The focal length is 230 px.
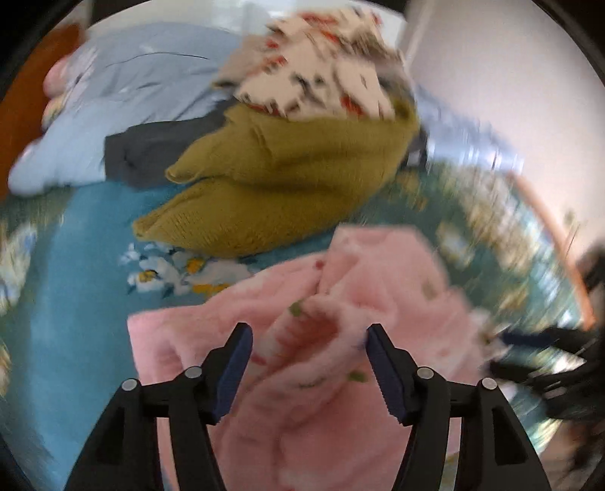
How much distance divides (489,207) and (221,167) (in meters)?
0.561

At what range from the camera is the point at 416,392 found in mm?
65

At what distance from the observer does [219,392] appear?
0.066m

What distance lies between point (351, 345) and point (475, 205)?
47.5cm

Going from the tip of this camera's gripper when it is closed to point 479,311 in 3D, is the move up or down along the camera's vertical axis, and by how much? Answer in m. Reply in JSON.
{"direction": "down", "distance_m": 0.029}

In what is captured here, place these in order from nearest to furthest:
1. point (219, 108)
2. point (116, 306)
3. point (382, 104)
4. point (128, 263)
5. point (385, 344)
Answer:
1. point (385, 344)
2. point (116, 306)
3. point (128, 263)
4. point (382, 104)
5. point (219, 108)

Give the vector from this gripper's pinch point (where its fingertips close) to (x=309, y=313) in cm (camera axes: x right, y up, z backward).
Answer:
(0.2, 1.0, 1.3)

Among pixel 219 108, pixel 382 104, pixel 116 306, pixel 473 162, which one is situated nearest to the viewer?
pixel 116 306

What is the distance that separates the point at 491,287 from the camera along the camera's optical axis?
0.923ft

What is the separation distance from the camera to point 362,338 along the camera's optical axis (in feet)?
0.355

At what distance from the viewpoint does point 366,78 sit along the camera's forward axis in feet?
0.779

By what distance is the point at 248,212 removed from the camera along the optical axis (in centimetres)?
22.8

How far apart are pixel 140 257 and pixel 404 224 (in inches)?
13.53

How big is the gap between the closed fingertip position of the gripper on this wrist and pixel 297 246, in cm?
13.7

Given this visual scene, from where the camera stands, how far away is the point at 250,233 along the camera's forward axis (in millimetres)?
232

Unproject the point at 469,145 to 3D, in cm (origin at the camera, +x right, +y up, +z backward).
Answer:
(48.8, 35.8, -49.9)

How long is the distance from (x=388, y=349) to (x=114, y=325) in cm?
24.8

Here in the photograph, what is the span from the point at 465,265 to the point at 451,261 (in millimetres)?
31

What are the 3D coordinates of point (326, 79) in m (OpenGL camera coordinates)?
(0.025, 0.235, -0.223)

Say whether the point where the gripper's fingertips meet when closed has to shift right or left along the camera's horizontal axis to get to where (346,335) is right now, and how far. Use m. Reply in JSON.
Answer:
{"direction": "right", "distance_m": 0.020}

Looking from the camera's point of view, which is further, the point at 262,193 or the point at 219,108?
the point at 219,108

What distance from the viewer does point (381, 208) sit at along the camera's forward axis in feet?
1.032

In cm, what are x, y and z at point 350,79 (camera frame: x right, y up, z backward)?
(5.8, 24.4, -22.9)

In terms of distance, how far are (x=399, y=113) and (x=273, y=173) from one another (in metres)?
0.206

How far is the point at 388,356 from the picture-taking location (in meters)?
0.083

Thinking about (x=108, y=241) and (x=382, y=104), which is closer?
(x=108, y=241)
